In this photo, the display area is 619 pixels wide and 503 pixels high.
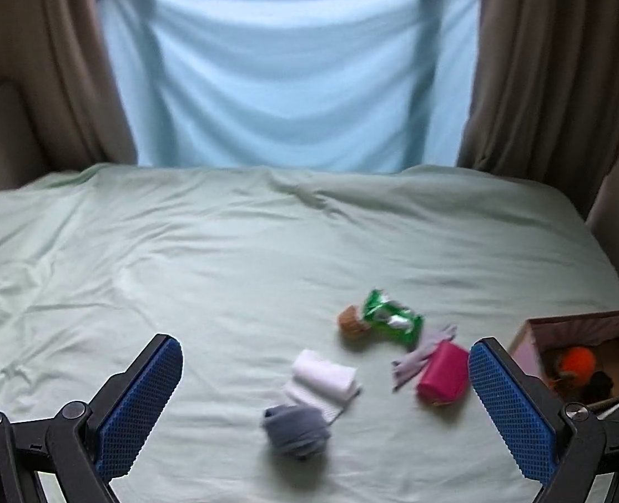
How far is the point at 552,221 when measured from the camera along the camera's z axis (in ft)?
2.30

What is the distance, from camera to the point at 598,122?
674mm

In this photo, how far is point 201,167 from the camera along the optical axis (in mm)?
938

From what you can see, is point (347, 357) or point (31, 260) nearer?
point (347, 357)

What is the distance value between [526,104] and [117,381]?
3.086 ft

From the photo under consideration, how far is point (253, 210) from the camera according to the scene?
76.8 cm

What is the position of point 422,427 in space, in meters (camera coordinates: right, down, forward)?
(0.156, 0.247, 0.412)

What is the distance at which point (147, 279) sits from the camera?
2.018 feet

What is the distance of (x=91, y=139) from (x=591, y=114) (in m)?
1.47

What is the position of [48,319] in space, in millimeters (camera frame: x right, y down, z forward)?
(-535, 137, 534)

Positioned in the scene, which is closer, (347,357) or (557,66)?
(347,357)

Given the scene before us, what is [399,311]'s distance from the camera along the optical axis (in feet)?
1.76

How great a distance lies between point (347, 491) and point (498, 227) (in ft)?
2.07

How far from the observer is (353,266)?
64.3 cm

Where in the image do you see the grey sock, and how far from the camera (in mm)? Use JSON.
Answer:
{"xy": [296, 429], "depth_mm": 369}

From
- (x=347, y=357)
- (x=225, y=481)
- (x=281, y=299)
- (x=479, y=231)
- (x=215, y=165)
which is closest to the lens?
(x=225, y=481)

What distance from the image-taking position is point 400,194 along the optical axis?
2.465ft

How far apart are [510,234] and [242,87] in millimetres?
802
